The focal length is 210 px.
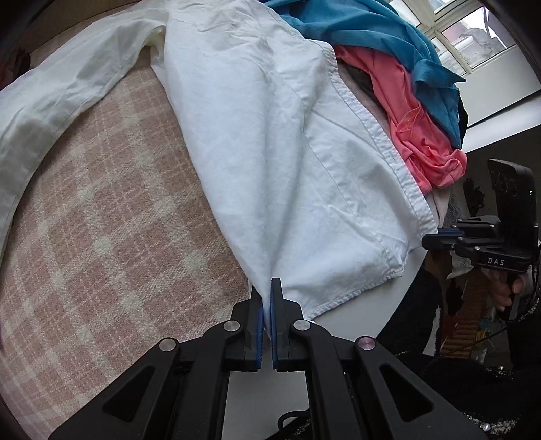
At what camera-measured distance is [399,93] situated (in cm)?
20.1

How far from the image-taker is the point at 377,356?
0.051 meters

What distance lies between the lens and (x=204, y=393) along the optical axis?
0.143ft

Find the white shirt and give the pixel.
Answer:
(257,135)

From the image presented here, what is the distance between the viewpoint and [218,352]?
0.198 ft

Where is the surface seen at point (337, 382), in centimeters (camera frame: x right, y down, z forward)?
(2.0, 4.3, 4.4)

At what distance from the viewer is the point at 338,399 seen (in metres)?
0.038

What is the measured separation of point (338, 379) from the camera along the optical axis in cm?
4.5

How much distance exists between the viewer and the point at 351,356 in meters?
0.058

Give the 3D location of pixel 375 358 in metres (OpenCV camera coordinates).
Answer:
(0.034, 0.040, 0.050)

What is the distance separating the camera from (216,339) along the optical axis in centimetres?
6.7
